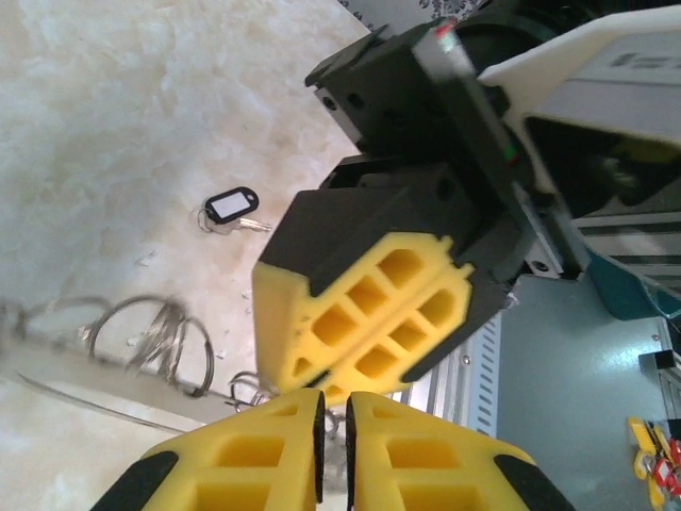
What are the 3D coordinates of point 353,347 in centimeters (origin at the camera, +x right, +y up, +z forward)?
(0.6, -2.4, 11.4)

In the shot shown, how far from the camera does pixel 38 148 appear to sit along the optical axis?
258 mm

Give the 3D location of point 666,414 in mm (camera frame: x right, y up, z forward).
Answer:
(493, -230, 612)

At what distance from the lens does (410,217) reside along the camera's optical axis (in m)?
0.105

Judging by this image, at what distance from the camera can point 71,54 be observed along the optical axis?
0.293 metres

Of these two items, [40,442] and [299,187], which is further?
[299,187]

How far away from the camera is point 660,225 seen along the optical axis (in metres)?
0.077

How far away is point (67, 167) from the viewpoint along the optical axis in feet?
0.863

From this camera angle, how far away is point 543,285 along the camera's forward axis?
0.550 metres

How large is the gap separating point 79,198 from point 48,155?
33 mm

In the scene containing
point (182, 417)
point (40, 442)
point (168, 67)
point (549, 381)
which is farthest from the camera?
point (549, 381)

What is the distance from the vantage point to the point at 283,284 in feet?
0.364

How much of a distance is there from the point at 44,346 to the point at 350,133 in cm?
19.9

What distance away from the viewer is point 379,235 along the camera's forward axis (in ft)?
0.341

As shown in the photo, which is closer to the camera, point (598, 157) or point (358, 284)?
point (598, 157)

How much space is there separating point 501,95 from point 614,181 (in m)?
0.042

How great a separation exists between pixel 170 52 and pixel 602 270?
0.625 metres

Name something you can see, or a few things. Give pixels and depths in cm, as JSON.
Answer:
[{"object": "table", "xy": [106, 127], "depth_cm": 28.9}, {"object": "blue-and-white tagged key", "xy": [230, 204], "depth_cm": 31.8}]
